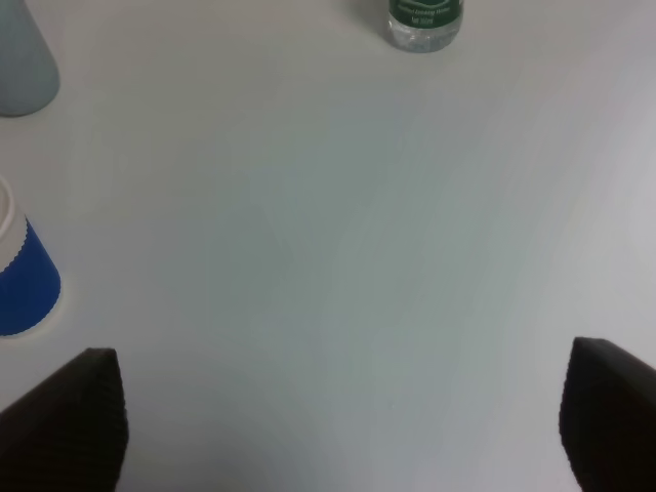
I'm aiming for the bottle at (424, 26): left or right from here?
Right
